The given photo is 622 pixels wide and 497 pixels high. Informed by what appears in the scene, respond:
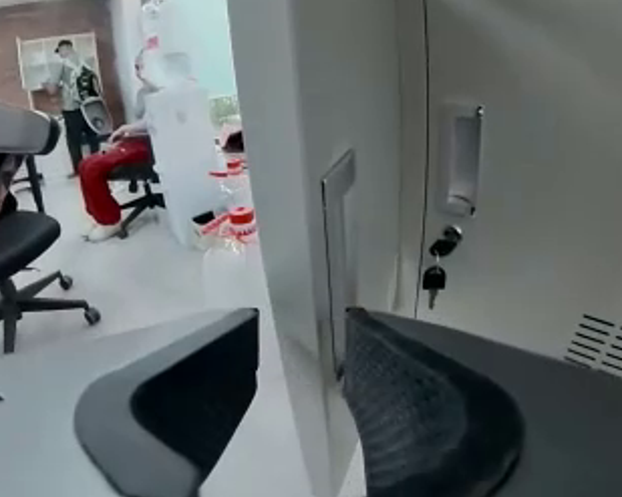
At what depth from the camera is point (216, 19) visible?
171.7 cm

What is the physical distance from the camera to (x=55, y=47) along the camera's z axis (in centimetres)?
269.8

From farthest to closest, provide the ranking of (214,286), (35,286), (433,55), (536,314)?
(35,286) > (214,286) > (536,314) > (433,55)

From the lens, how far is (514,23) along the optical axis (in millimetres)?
164

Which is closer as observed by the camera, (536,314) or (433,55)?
(433,55)

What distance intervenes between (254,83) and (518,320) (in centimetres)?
33.2

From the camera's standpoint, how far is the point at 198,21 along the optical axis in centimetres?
191.5

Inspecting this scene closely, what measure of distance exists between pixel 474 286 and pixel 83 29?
515.0cm

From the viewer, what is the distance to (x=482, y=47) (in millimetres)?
192

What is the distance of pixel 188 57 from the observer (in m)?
1.241

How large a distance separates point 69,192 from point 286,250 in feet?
12.260

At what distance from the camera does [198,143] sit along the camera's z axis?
4.702 feet

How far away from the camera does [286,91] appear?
3.22 inches

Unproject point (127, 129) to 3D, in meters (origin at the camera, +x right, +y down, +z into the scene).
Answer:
(-1.182, -0.704, 1.648)

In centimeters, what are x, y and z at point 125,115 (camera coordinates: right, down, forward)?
(-278.3, -184.0, 376.1)

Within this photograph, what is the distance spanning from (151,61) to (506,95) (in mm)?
1566

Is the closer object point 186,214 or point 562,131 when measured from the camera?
point 562,131

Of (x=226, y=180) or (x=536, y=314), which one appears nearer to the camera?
(x=536, y=314)

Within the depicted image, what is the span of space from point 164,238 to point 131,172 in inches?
18.04

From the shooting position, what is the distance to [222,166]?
159.9 centimetres

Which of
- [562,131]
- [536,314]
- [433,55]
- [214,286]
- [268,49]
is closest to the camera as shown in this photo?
[268,49]

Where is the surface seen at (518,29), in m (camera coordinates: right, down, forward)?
(0.163, -0.155, 0.165)

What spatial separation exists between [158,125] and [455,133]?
1.467 metres
